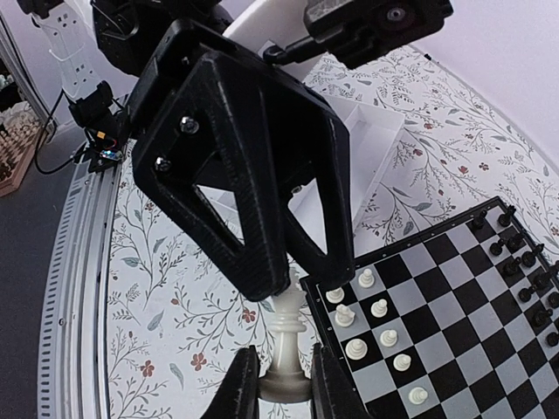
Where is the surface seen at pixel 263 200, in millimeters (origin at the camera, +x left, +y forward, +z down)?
(5, 86, -2)

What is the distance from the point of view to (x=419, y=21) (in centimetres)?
9.0

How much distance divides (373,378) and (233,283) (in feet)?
0.686

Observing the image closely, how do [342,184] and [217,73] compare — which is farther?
[342,184]

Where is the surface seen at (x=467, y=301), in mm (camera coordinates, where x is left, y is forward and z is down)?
(-189, 250, 95)

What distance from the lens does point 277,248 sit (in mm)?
85

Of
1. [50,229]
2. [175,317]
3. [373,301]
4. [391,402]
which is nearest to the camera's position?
[391,402]

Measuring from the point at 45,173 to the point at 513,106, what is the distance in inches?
39.76

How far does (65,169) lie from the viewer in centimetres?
53.3

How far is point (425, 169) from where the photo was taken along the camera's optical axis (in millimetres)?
385

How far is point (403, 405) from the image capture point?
0.205 metres

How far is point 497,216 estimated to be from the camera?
30.2cm

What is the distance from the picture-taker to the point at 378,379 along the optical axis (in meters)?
0.225

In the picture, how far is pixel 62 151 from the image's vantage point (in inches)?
23.10

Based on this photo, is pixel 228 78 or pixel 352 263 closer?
pixel 228 78

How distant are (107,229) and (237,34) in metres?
0.398

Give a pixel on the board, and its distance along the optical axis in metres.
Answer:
[462, 301], 0.252 metres

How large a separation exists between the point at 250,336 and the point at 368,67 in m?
0.575
